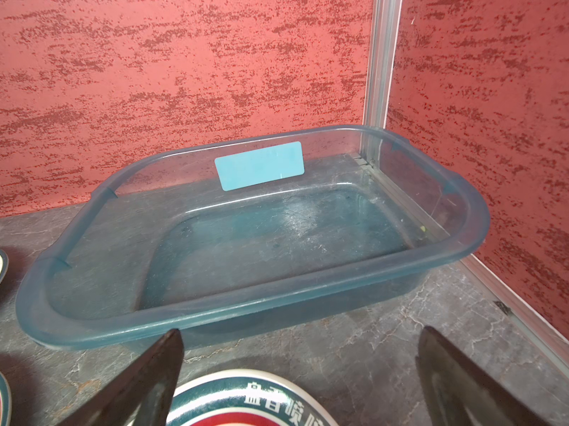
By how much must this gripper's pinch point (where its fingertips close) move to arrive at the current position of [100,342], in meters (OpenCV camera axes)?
(-0.110, 0.022, 0.050)

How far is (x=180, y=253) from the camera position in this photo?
0.305 m

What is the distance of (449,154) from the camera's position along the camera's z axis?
0.323 meters

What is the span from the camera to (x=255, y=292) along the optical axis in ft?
0.502

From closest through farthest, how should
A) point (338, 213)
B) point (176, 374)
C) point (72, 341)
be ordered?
point (176, 374) → point (72, 341) → point (338, 213)

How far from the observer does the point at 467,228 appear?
16.9 centimetres

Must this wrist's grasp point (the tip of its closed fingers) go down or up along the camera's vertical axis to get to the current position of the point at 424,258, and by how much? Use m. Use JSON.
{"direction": "up", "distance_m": 0.020}

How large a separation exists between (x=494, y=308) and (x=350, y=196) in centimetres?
20.2

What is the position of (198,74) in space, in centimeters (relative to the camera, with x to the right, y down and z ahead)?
(-13.4, -20.6, 38.1)

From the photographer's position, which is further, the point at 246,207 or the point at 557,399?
the point at 246,207

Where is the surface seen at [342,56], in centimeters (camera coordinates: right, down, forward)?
(10.3, -25.8, 41.0)

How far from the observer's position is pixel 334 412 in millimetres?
169

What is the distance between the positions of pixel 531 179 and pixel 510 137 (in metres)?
0.047

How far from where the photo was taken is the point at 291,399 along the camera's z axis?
0.164m

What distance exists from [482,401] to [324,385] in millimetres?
148

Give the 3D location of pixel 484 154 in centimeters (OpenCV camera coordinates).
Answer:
(24.1, -6.6, 27.4)

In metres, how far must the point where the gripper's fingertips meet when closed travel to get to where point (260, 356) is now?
0.127

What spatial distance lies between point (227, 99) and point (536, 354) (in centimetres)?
47.1

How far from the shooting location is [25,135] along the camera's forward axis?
0.382m

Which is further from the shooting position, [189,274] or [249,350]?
[189,274]

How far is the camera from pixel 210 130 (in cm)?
43.4

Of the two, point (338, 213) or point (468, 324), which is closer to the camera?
point (468, 324)

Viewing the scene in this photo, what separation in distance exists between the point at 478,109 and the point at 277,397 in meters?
0.348

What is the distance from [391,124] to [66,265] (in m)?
0.490

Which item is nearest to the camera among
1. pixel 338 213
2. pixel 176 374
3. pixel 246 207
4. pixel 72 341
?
pixel 176 374

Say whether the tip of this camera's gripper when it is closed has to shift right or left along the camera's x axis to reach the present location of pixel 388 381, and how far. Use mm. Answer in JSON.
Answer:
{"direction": "right", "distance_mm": 74}

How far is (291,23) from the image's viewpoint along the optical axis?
36.9cm
